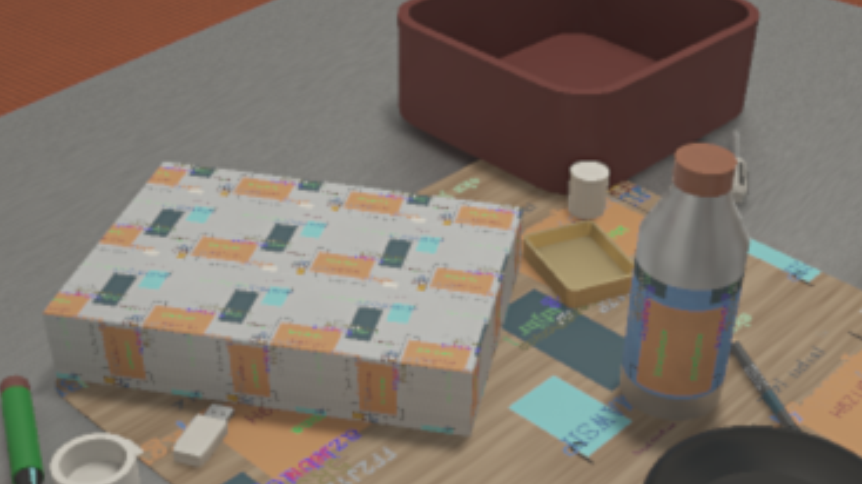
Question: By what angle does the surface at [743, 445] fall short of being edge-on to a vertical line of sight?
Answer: ~55°.

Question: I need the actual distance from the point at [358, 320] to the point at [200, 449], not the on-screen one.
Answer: ~102 mm.

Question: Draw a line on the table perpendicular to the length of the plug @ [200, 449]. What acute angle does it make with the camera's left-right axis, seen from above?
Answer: ~19°.

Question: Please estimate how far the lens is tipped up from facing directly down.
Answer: ~57°.

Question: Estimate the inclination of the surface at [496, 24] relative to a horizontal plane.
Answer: ~90°.

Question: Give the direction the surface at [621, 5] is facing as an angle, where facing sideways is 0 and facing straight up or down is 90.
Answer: ~0°.

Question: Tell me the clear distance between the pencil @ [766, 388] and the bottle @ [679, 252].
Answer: ~16 mm.

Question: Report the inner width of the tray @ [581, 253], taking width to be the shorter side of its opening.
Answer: ~47 mm.

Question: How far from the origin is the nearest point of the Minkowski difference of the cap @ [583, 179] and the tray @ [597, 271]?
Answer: ~22 mm.

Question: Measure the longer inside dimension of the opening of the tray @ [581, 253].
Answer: ~62 mm.

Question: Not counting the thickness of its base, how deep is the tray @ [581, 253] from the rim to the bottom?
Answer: ~11 mm.

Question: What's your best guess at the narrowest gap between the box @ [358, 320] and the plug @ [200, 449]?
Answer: ~9 mm.

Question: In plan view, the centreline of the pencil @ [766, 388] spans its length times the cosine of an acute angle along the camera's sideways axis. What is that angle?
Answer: ~77°.

